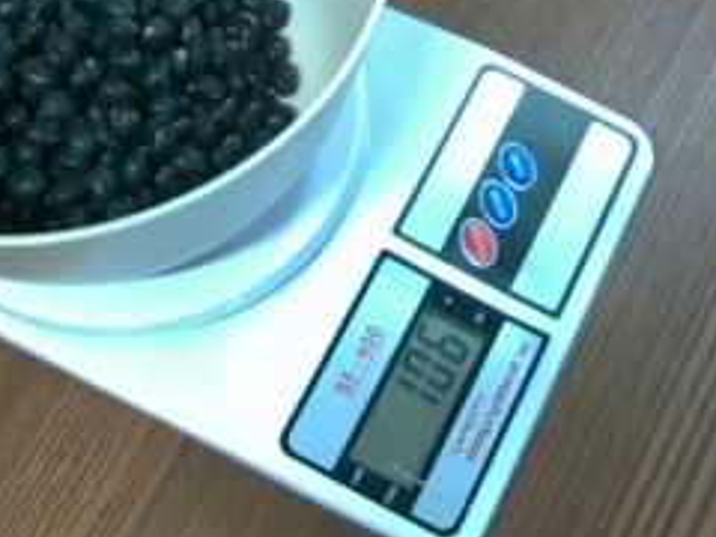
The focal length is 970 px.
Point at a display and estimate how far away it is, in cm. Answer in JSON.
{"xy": [392, 448], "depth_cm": 27.3}
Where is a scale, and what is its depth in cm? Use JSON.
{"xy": [344, 347], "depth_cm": 27.9}
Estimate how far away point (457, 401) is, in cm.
27.9
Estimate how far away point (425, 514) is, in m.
0.269
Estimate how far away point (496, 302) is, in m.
0.287
